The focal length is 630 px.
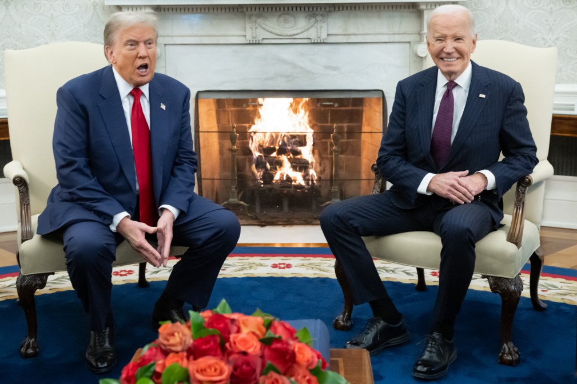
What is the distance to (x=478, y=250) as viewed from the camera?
7.19 ft

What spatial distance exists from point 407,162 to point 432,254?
408 mm

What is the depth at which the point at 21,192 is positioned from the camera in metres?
2.39

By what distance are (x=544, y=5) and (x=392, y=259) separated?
7.90 ft

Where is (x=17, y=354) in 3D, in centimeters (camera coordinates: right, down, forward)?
(-102, 61, 236)

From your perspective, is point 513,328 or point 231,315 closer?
point 231,315

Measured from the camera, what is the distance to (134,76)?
2352 mm

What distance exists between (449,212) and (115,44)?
1.37m

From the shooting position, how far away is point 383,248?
236cm

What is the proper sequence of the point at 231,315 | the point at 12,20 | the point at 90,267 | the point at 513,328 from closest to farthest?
the point at 231,315
the point at 90,267
the point at 513,328
the point at 12,20

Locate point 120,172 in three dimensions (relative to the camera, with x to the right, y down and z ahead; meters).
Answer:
(-0.63, -0.07, 2.34)

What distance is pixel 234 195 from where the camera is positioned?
14.2 feet

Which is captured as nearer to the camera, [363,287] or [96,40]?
[363,287]

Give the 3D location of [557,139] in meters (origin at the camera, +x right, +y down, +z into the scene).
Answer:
(1.72, -0.34, 4.03)

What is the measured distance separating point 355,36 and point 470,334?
2.26 metres

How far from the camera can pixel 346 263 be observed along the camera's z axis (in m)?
2.37

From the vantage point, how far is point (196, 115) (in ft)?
13.7

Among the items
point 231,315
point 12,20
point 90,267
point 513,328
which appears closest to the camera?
point 231,315

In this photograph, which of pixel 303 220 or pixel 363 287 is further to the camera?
pixel 303 220

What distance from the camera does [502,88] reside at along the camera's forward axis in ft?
7.79

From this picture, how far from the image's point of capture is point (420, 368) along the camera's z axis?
7.00ft

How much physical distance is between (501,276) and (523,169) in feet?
1.38

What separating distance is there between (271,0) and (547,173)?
6.99 feet
